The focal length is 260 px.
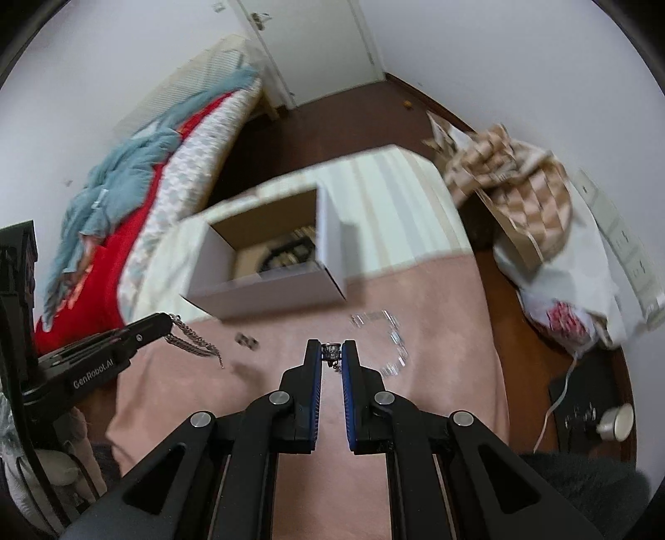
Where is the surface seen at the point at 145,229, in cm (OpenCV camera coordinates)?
(-48.2, -13.6, 52.8)

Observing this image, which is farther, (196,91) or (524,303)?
(196,91)

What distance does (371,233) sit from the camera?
31.0 centimetres

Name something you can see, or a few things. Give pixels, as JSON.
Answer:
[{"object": "thick silver chain", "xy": [192, 337]}]

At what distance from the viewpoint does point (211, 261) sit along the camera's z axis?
323mm

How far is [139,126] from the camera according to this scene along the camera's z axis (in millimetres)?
1562

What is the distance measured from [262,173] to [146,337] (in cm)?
143.2

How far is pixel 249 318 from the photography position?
306 mm

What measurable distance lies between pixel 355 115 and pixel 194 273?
1644mm

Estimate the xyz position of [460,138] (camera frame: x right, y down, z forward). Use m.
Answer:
(0.438, -0.488, 0.691)

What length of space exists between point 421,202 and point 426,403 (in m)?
0.238

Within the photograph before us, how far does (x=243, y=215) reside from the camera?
319 mm

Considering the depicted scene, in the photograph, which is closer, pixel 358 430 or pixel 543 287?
pixel 358 430

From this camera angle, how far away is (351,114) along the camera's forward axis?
1478mm

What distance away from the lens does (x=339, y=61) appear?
1578 mm

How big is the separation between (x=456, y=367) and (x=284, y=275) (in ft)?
0.586

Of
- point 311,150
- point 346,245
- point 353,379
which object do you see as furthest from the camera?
point 311,150

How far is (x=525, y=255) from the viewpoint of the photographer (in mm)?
453
